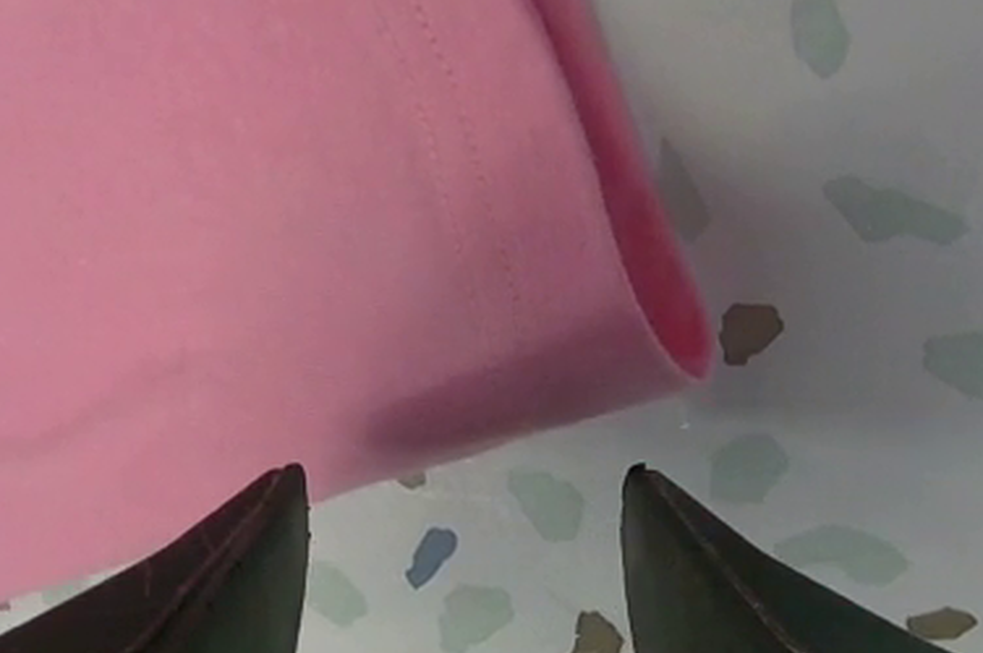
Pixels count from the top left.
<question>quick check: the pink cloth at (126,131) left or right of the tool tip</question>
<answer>left</answer>
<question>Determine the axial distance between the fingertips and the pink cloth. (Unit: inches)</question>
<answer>2.5</answer>
